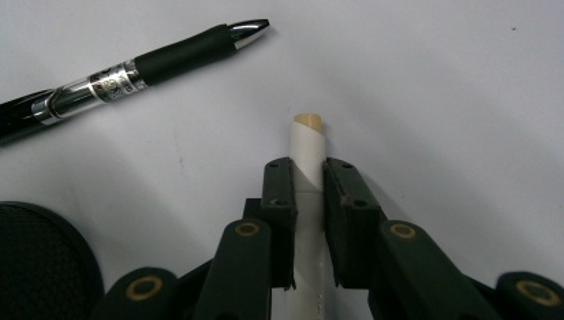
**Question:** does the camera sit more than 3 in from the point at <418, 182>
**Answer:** Yes

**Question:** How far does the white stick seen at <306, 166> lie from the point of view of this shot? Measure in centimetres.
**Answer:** About 9.2 cm.

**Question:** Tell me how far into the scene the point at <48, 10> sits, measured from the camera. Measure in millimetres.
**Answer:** 130 mm, roughly.

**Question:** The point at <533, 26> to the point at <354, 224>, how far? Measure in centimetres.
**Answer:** 12.0 cm

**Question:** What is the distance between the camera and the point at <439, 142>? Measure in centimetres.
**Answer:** Looks like 11.3 cm.

